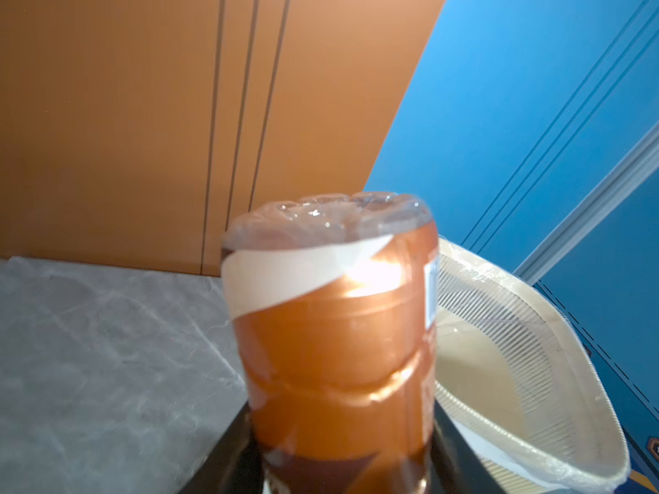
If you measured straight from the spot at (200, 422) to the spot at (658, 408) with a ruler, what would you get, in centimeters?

86.2 centimeters

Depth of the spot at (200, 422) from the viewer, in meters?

0.415 meters

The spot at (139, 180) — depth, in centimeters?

46.2 centimeters

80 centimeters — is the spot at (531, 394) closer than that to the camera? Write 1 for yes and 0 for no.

1

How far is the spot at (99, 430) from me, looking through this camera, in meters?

0.376 meters

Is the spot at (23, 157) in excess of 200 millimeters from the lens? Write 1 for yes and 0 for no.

1

